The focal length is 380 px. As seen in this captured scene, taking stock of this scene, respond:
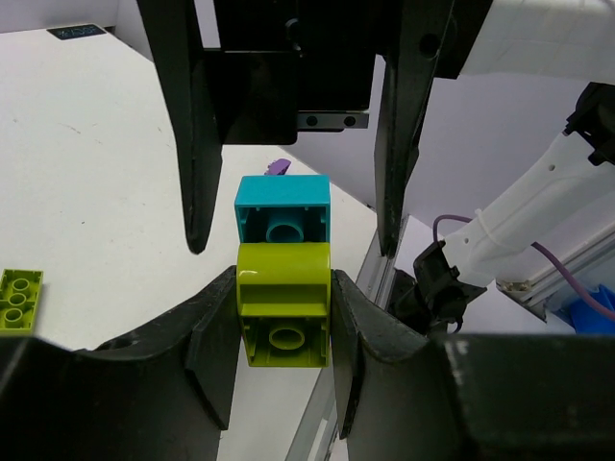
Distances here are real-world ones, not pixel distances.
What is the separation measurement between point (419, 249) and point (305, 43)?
24.79 inches

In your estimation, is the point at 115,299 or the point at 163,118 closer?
the point at 115,299

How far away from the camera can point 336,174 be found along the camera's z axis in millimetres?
801

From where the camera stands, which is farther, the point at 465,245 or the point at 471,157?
the point at 471,157

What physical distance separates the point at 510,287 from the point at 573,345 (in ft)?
2.80

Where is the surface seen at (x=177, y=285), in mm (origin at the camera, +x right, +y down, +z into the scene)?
(-147, 62, 452)

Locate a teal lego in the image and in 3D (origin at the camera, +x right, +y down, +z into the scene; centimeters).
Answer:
[282,213], at (-0.6, -0.7, 13.0)

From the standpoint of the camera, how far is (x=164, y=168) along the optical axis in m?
0.57

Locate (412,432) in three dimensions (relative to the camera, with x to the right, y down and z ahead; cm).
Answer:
(1.5, 2.6, 4.9)

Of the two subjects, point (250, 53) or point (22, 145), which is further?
point (22, 145)

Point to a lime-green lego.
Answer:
(284, 315)

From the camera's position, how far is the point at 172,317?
93mm

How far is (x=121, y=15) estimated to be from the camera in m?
0.79

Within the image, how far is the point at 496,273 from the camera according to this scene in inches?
17.81

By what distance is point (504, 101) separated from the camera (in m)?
0.62

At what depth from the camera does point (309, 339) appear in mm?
141

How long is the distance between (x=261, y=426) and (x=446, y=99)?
0.59 metres

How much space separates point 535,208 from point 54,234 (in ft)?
1.72

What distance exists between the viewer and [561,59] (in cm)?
26.2
